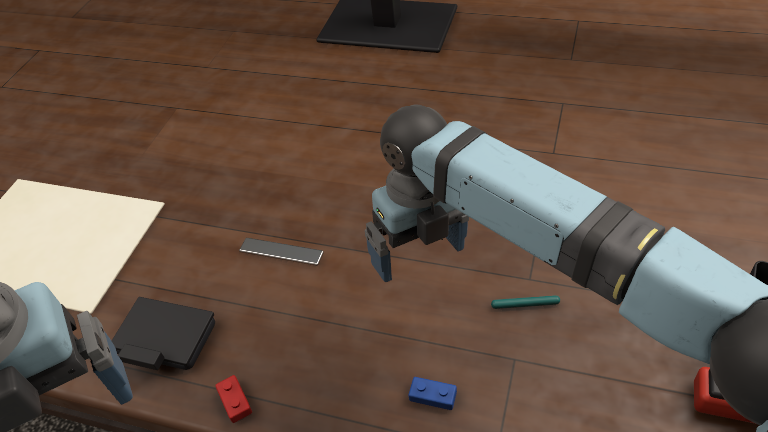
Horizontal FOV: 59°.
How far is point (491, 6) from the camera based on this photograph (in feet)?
5.04

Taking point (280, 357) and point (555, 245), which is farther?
point (280, 357)

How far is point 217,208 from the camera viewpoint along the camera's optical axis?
1.20m

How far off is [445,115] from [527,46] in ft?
0.89

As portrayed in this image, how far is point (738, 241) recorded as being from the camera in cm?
103.7

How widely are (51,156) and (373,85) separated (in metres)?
0.65

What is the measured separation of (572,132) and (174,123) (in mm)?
772

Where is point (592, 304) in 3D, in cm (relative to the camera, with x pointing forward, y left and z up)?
(98.9, -30.2, -12.8)

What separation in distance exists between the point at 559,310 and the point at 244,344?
462 mm

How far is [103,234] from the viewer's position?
1.17 m

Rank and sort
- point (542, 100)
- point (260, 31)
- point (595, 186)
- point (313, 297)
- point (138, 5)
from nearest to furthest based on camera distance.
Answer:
point (313, 297)
point (595, 186)
point (542, 100)
point (260, 31)
point (138, 5)

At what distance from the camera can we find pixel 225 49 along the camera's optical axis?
1526mm

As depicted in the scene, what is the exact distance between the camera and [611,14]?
146.7 cm

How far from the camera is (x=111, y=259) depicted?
1.13 m

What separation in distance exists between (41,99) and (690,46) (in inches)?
53.39

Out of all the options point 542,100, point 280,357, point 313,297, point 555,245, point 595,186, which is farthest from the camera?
point 542,100

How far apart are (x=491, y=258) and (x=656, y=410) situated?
319 mm

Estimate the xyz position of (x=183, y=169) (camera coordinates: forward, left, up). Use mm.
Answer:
(1272, 373, 87)

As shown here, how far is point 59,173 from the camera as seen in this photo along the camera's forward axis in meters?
1.30

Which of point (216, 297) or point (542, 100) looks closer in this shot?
point (216, 297)

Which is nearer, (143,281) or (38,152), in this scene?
(143,281)

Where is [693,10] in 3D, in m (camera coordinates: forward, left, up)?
(1.447, -0.656, 0.435)

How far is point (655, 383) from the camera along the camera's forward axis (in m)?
0.90
